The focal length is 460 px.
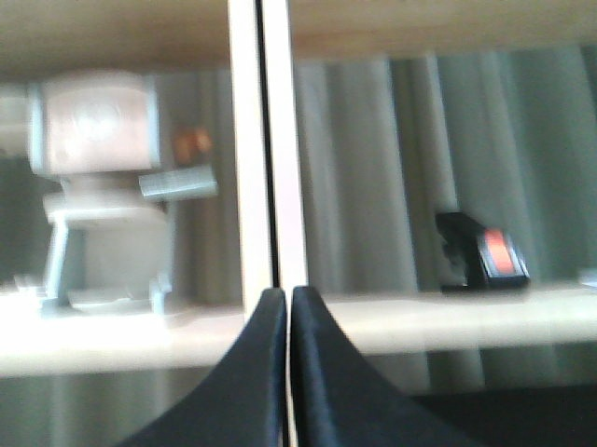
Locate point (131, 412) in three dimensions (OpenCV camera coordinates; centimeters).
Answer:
(-21.6, 30.0, 65.9)

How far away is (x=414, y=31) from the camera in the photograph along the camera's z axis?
1.842 ft

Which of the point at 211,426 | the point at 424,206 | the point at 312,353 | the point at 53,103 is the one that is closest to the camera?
the point at 211,426

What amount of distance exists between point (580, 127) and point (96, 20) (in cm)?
73.6

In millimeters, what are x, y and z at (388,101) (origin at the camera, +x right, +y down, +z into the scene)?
(163, -157, 713)

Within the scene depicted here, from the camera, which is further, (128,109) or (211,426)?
(128,109)

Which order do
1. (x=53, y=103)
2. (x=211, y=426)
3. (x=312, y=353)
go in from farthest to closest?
(x=53, y=103) > (x=312, y=353) > (x=211, y=426)

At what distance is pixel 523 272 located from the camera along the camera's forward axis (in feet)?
1.31

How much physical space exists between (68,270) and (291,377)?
0.49 meters

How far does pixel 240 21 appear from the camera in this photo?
13.65 inches

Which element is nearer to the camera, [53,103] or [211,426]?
[211,426]

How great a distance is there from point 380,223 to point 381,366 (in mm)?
208

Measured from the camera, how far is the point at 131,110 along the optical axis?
0.50 metres

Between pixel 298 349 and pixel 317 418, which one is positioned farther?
pixel 298 349

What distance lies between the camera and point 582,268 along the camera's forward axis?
0.69 metres

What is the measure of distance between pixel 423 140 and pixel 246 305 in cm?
49.8

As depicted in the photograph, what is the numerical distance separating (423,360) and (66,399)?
20.26 inches

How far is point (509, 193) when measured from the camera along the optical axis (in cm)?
68.9

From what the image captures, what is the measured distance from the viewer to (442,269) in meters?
0.69

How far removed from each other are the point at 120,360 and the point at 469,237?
13.33 inches

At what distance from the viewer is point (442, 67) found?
27.83 inches

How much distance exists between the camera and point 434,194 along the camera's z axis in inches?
27.14

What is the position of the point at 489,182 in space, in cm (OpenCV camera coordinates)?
(31.2, -3.1, 69.6)
